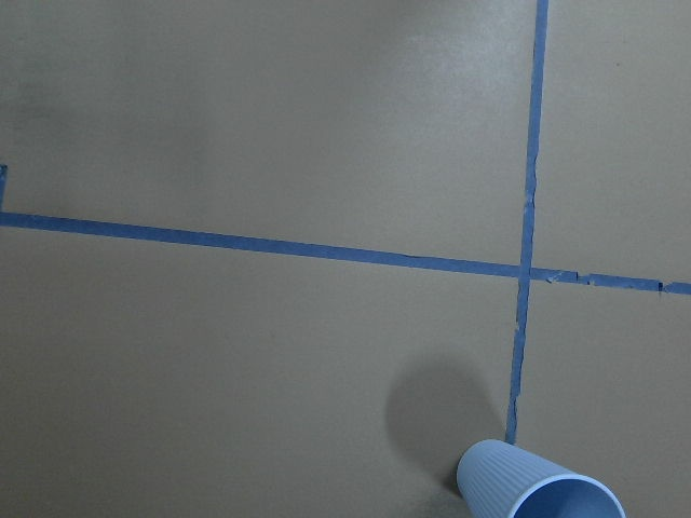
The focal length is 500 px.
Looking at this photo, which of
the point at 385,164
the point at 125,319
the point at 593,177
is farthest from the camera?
the point at 593,177

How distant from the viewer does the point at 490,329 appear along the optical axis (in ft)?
1.331

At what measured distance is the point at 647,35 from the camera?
435mm

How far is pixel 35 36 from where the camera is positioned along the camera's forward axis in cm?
35.8

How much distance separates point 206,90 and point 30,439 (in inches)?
11.04

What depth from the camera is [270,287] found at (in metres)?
0.379

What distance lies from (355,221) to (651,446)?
0.317m

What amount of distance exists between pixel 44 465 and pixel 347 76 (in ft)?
1.185

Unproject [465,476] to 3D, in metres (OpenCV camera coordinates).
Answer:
(0.090, 0.161, 0.376)

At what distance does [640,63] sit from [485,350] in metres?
0.284

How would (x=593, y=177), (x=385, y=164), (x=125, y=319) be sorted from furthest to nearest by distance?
(x=593, y=177), (x=385, y=164), (x=125, y=319)

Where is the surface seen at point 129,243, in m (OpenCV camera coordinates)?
(-0.157, -0.013, 0.364)

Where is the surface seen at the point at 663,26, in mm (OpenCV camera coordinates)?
(279, -207, 438)

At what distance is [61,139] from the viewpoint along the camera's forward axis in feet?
1.177

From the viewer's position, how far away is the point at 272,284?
379 millimetres

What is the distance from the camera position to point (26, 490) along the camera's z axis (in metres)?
0.349

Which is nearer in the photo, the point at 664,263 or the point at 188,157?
the point at 188,157

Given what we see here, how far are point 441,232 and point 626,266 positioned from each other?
0.547 ft

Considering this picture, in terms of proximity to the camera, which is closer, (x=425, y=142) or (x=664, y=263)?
(x=425, y=142)

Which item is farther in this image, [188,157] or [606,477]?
[606,477]

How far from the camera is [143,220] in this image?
0.366 metres

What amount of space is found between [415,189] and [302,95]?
114 millimetres

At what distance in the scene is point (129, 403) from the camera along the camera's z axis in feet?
1.185
